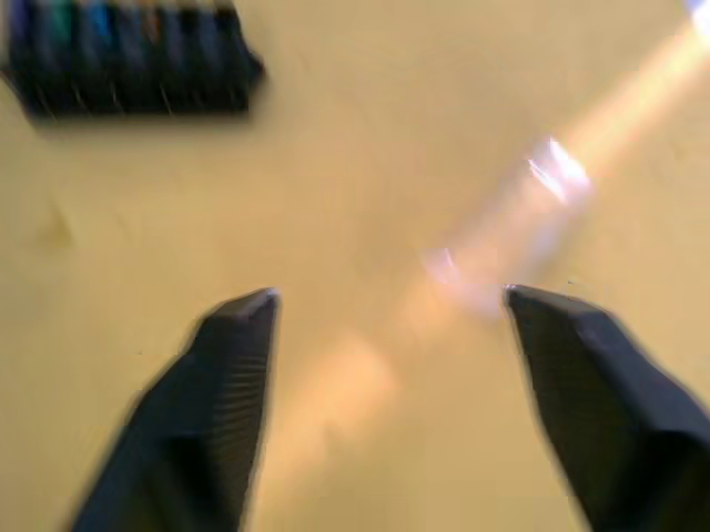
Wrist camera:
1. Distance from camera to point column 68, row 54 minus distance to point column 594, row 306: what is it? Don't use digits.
Eight centimetres
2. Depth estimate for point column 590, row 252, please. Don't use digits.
Twenty-one centimetres
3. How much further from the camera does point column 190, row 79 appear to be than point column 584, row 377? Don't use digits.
Ten centimetres
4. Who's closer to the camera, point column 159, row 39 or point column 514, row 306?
Point column 514, row 306
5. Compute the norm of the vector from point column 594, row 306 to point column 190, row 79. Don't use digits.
Seventeen centimetres
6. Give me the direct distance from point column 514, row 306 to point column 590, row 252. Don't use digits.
Thirteen centimetres
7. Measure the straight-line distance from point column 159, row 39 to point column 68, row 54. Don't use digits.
Three centimetres
